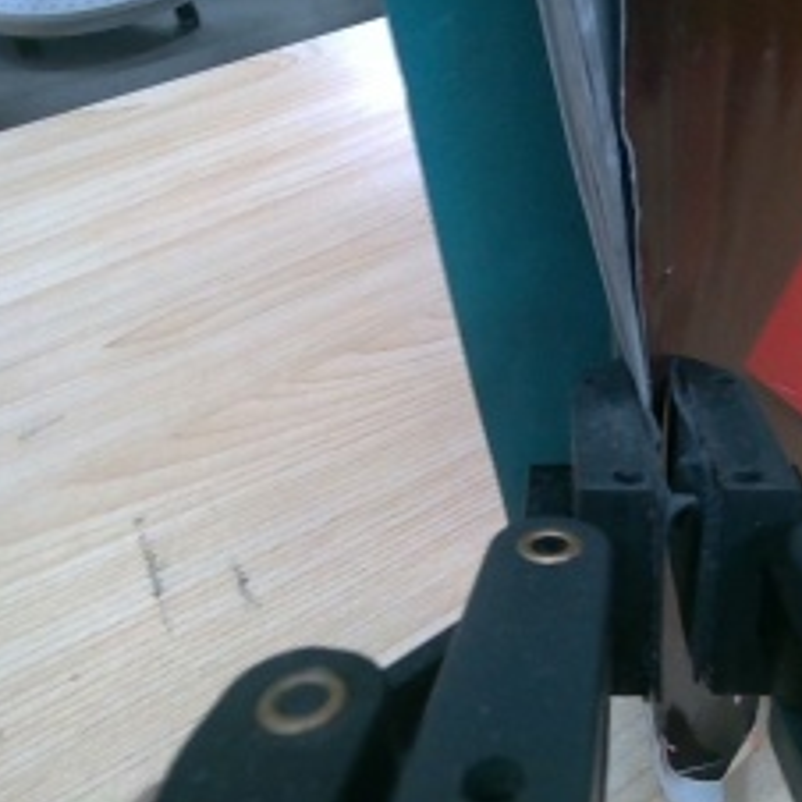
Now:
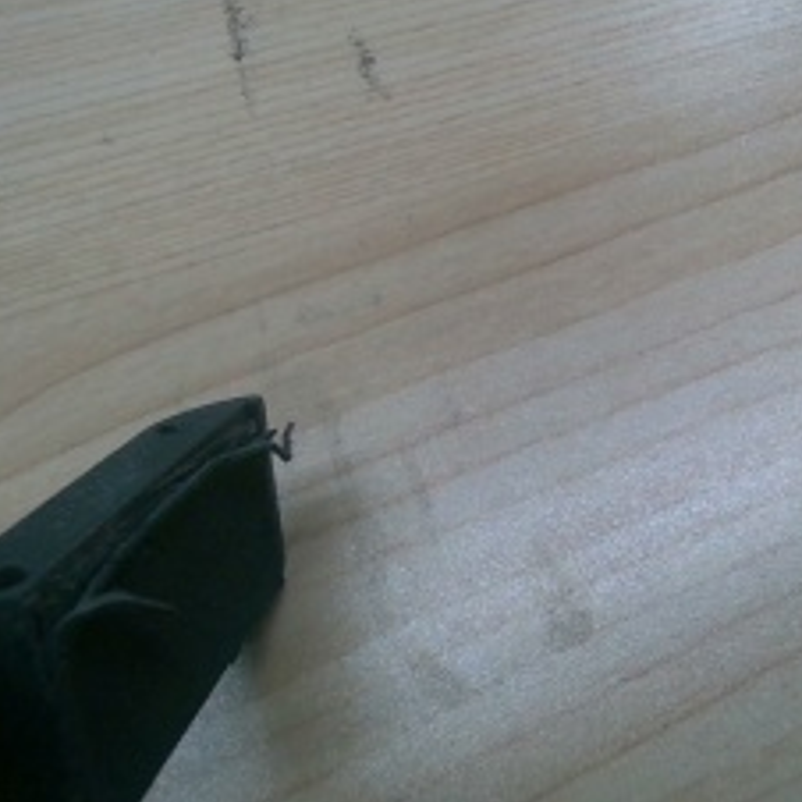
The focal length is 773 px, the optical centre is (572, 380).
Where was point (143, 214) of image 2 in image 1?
[106, 729]
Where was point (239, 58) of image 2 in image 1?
[158, 595]
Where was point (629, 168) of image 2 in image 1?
[414, 629]
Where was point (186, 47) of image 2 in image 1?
[121, 593]
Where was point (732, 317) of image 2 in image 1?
hidden
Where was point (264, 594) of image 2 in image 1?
out of view
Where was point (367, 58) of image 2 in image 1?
[243, 579]
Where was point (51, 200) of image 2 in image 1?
[41, 732]
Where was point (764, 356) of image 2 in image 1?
hidden
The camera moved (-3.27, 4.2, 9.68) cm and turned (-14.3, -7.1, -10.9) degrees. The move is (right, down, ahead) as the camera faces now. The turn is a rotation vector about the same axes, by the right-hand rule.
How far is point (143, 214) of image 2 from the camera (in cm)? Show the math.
In image 1: (106, 729)
Lens distortion: small
With the camera's turn undone = (106, 729) rotated by (14.3, 7.1, 10.9) degrees = (219, 431)
Shift in y = 431 - 214 = 217 px
Pixels from centre = 431 - 380 = 51 px
Depth = (focal length · move down - pixels from centre · move ahead) / shift = (773 · 4.2 - 51 · 9.68) / 217 = (3246.6 - 493.68) / 217 = 2752.92 / 217 = 12.7 cm
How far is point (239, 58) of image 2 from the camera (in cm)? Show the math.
In image 1: (158, 595)
Lens distortion: small
With the camera's turn undone = (158, 595) rotated by (14.3, 7.1, 10.9) degrees = (270, 325)
Shift in y = 325 - 58 = 267 px
Pixels from centre = 325 - 380 = -55 px
Depth = (focal length · move down - pixels from centre · move ahead) / shift = (773 · 4.2 - (-55) · 9.68) / 267 = (3246.6 - (-532.4)) / 267 = 3779 / 267 = 14.2 cm
